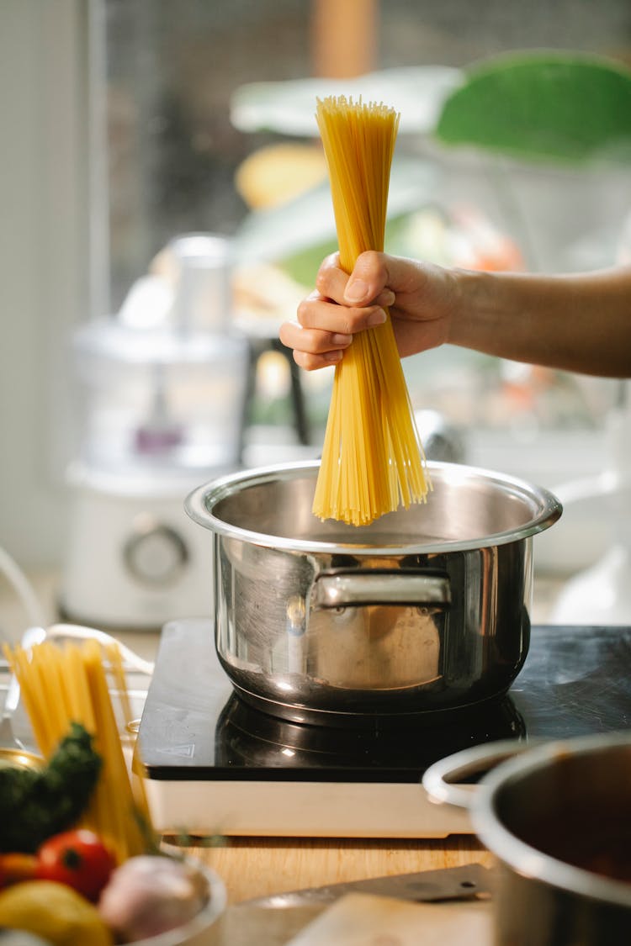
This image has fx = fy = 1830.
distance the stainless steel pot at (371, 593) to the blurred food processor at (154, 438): 3 feet
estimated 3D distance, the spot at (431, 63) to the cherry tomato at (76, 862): 4 feet
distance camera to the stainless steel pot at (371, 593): 3 feet
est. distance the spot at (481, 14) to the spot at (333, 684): 4 feet
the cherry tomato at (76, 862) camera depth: 3 feet
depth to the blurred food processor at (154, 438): 6 feet
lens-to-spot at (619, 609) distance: 6 feet
